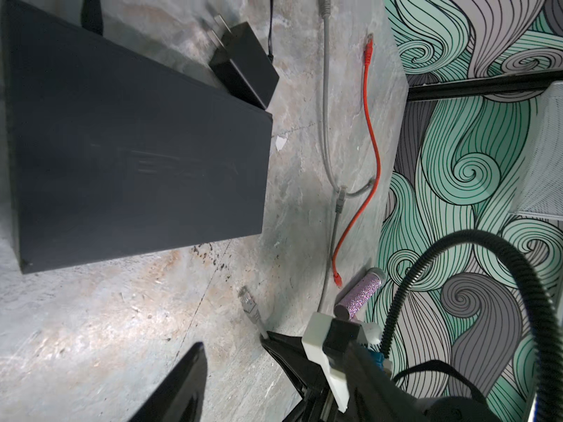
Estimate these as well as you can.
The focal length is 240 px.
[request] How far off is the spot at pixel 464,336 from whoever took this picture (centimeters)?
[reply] 65.9 centimetres
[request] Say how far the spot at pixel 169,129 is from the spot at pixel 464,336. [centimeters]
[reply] 85.5 centimetres
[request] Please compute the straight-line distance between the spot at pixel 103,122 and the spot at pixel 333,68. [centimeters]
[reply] 31.0 centimetres
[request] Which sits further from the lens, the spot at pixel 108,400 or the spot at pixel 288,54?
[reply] the spot at pixel 288,54
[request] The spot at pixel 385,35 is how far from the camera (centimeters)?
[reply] 48.6 centimetres
